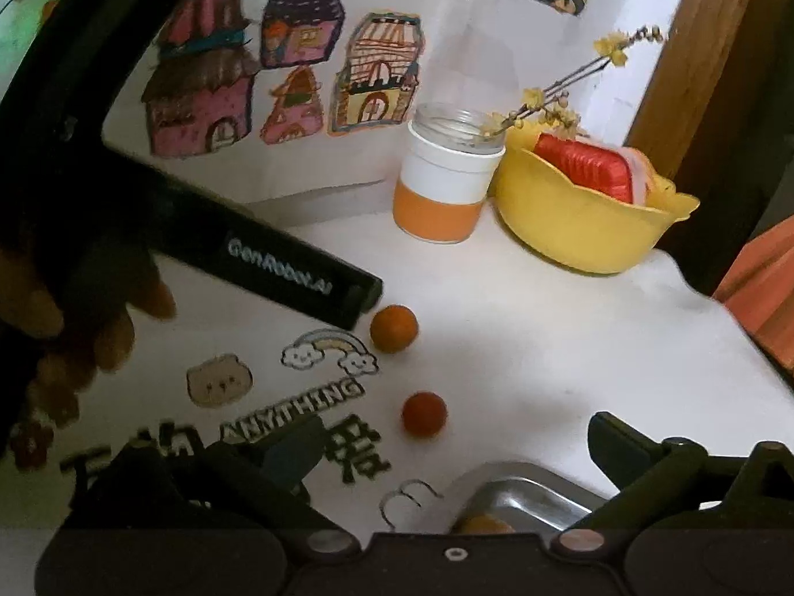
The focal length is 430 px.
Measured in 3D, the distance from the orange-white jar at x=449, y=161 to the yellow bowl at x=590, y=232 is 13 centimeters.
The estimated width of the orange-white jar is 7 centimeters.
